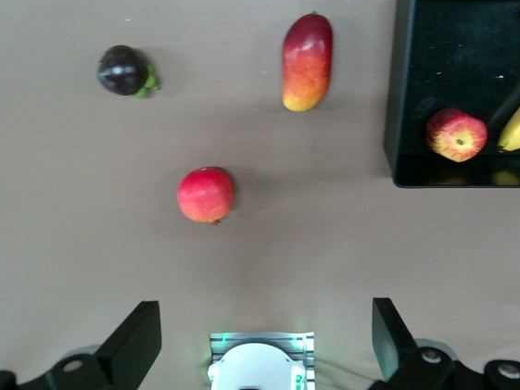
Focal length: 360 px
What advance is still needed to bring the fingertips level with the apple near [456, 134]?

0.301 meters

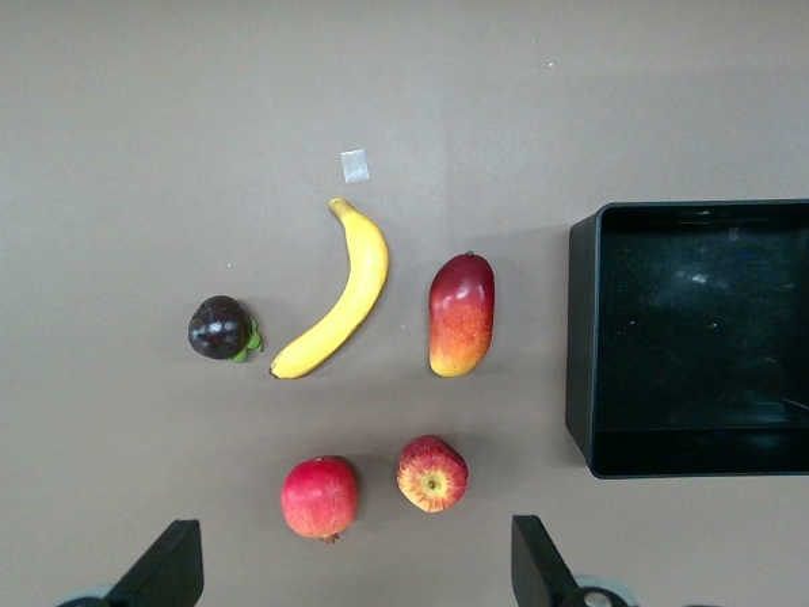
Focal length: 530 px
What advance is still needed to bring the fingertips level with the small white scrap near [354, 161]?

0.377 meters

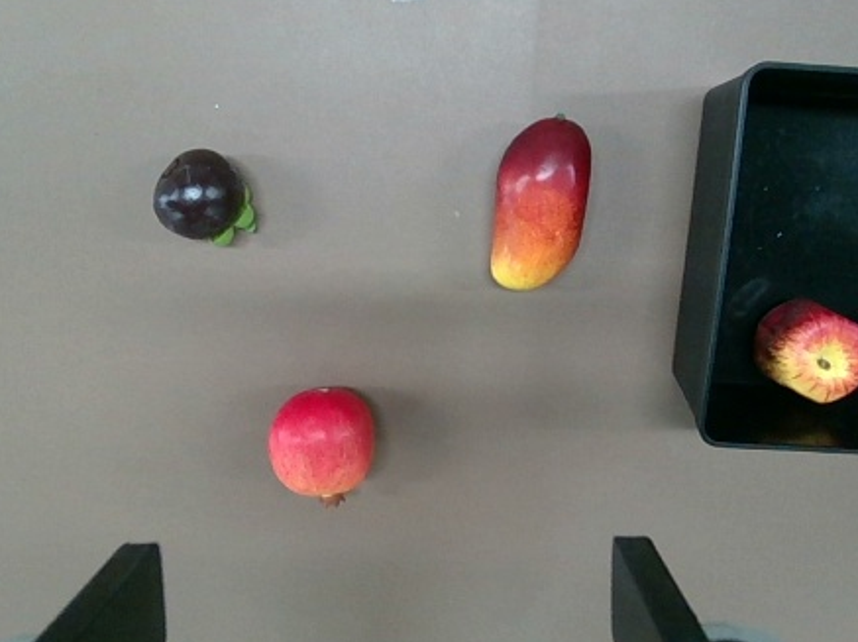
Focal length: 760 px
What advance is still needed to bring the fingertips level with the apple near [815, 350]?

0.347 meters

